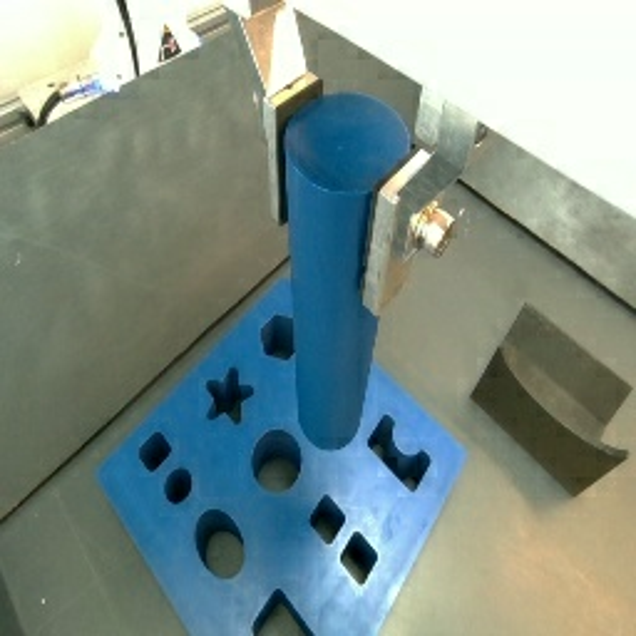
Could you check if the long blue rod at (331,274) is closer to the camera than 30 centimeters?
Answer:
yes
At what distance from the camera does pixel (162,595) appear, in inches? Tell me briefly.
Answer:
Along the camera's viewing axis, pixel (162,595) is 13.1 inches out.
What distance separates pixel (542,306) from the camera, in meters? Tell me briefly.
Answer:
Pixel (542,306) lies at roughly 0.500 meters from the camera.
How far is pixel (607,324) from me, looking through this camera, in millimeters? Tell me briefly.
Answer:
Relative to the camera, pixel (607,324) sits at a depth of 490 millimeters.
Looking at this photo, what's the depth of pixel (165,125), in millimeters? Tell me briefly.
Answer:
Measured from the camera, pixel (165,125) is 414 millimeters away.
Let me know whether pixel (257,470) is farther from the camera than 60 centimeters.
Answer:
no
